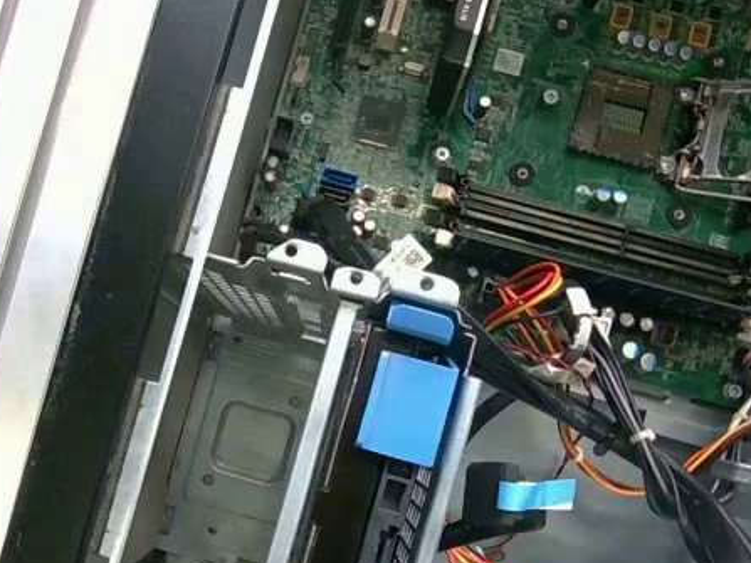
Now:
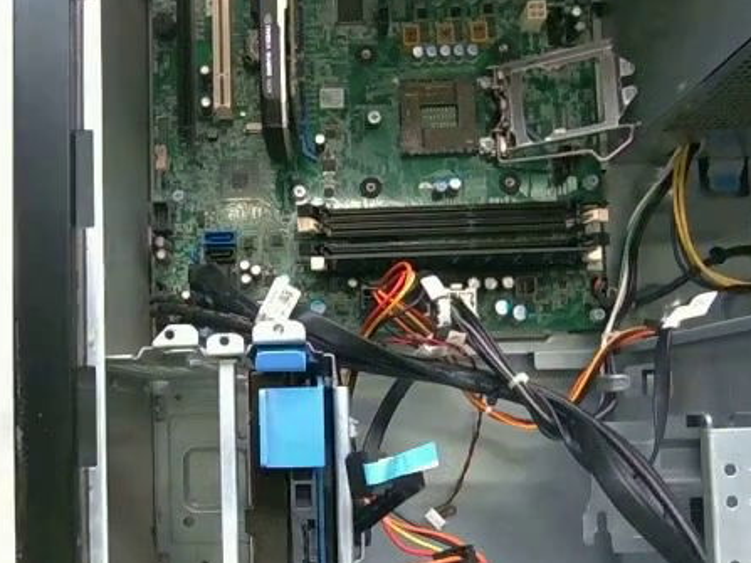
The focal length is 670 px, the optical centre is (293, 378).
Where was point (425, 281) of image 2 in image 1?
[572, 292]
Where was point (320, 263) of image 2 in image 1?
[446, 238]
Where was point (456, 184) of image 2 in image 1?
[620, 197]
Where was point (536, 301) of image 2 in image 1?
[668, 355]
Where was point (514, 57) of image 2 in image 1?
[727, 77]
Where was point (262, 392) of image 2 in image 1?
[385, 354]
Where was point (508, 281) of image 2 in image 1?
[646, 323]
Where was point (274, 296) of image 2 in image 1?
[399, 255]
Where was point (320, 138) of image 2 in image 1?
[485, 101]
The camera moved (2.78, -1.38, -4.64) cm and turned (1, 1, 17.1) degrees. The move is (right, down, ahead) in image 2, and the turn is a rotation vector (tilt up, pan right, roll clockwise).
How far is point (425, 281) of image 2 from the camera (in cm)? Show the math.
Same point in image 1: (572, 292)
Lens distortion: small
Corrected for the turn = (572, 292) rotated by (-1, -1, -17.1) degrees = (522, 229)
Disparity in x = 522 − 425 = 97 px
Pixels from centre = 522 − 293 = 229 px
Depth = (focal length × move right − pixels from centre × move ahead) / disparity = (670 × 2.78 − 229 × (-4.64)) / 97 = (1862.6 − (-1062.56)) / 97 = 2925.16 / 97 = 30.2 cm
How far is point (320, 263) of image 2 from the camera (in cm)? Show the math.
Same point in image 1: (446, 238)
Lens distortion: small
Corrected for the turn = (446, 238) rotated by (-1, -1, -17.1) degrees = (388, 214)
Disparity in x = 388 − 320 = 68 px
Pixels from centre = 388 − 293 = 95 px
Depth = (focal length × move right − pixels from centre × move ahead) / disparity = (670 × 2.78 − 95 × (-4.64)) / 68 = (1862.6 − (-440.8)) / 68 = 2303.4 / 68 = 33.9 cm
